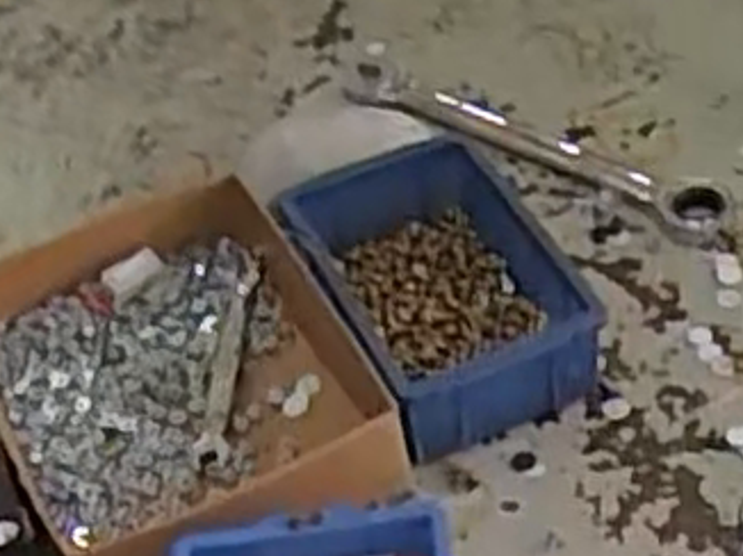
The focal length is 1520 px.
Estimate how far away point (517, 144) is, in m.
0.761
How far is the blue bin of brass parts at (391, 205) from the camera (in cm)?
66.2
